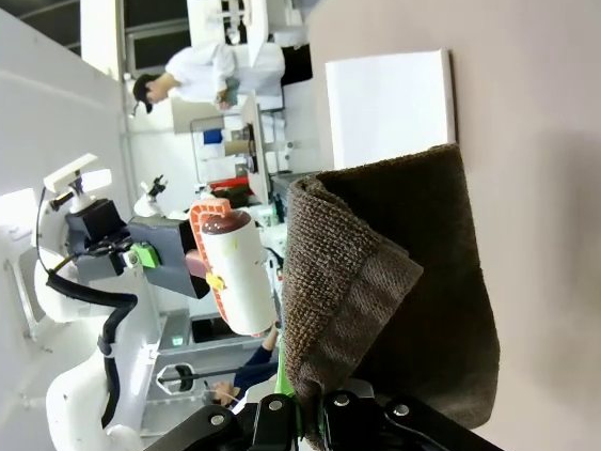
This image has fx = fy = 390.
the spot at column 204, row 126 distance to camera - 492cm
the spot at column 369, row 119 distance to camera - 34cm
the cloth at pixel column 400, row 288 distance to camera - 11cm
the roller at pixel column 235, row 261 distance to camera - 31cm
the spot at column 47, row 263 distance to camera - 45cm
